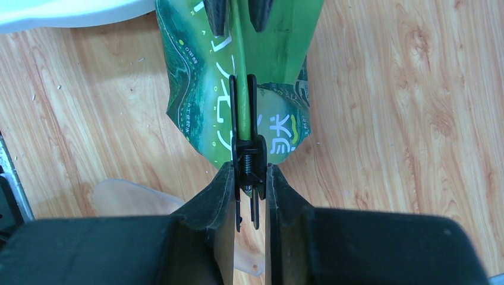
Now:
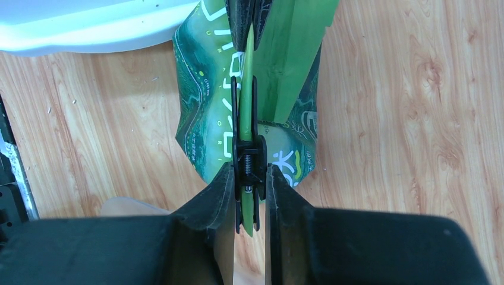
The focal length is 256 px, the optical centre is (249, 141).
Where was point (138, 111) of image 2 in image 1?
[126, 94]
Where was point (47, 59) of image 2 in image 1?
[27, 43]
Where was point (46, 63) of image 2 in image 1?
[26, 48]
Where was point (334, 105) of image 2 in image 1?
[325, 78]
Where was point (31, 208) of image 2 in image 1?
[21, 199]
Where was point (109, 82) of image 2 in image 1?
[94, 66]
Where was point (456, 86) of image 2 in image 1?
[444, 54]
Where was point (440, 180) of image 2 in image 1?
[433, 149]
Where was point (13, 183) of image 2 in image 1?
[2, 174]
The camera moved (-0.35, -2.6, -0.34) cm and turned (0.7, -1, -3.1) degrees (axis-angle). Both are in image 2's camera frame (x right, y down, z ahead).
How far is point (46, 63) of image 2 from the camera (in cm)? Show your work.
Same point in image 1: (26, 48)
Lens distortion: small
With the camera's turn undone = (26, 48) rotated by (-0.7, 1, 3.1) degrees = (40, 41)
Shift in y = 41 − 63 = -22 px
Pixels from centre = 41 − 141 = -100 px
Depth = (focal length × move down − pixels from centre × move ahead) / shift = (256 × (-2.6) − (-100) × (-0.34)) / (-22) = (-665.6 − 34) / (-22) = -699.6 / (-22) = 31.8 cm
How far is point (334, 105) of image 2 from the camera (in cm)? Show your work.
Same point in image 1: (325, 78)
Lens distortion: small
With the camera's turn undone = (325, 78) rotated by (-0.7, 1, 3.1) degrees = (333, 85)
Shift in y = 85 − 105 = -20 px
Pixels from centre = 85 − 141 = -56 px
Depth = (focal length × move down − pixels from centre × move ahead) / shift = (256 × (-2.6) − (-56) × (-0.34)) / (-20) = (-665.6 − 19.04) / (-20) = -684.64 / (-20) = 34.2 cm
